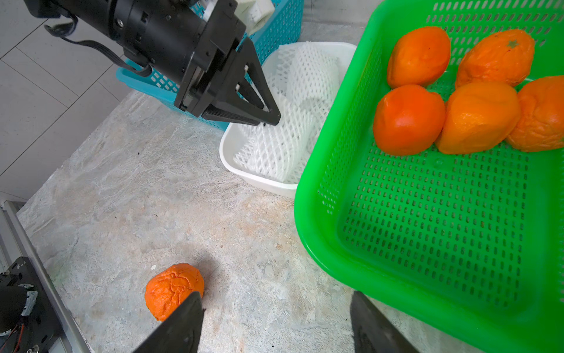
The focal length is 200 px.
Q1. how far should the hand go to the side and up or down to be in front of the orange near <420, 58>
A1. The offset is 19.3 centimetres to the right and 11.4 centimetres up.

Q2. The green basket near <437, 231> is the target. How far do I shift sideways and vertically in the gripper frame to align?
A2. The sideways and vertical offset from the gripper's axis to the green basket near <437, 231> is 19.2 centimetres to the right and 5.9 centimetres down.

